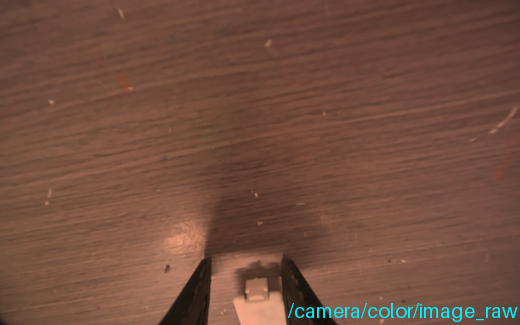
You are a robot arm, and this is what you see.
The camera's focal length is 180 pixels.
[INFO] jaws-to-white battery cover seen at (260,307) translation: 1 cm to the right, 2 cm down and 1 cm back
